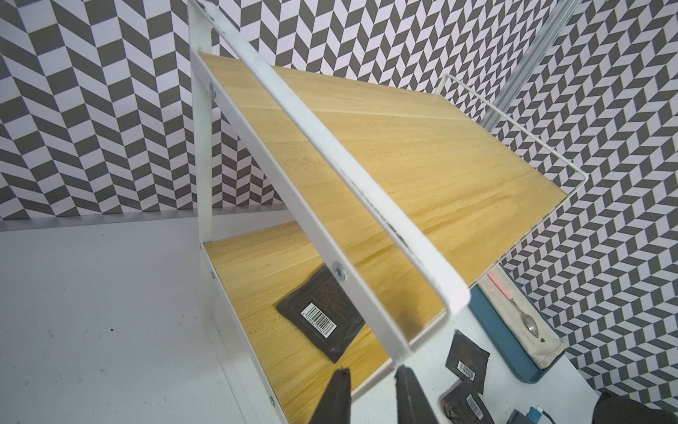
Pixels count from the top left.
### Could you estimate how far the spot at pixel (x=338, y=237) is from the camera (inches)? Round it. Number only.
4

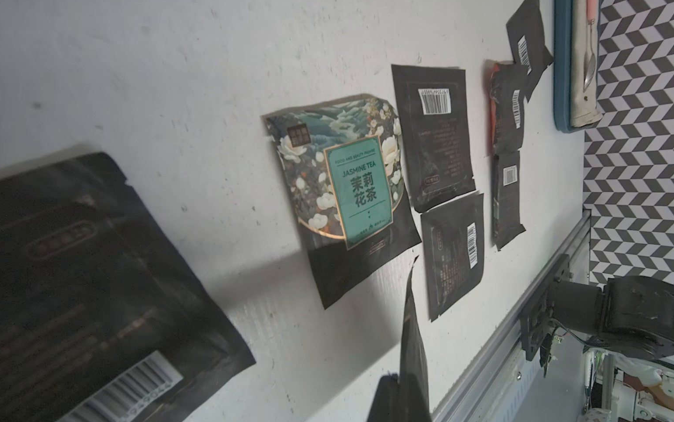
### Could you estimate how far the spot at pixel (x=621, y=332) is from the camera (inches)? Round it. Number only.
11

